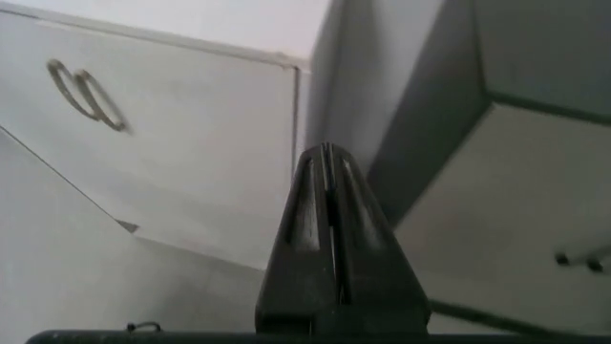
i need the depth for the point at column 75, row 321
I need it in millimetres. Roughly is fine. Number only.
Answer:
818
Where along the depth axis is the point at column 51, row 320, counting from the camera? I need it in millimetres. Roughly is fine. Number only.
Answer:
813
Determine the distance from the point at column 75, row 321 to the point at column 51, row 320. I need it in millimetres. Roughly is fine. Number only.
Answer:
62
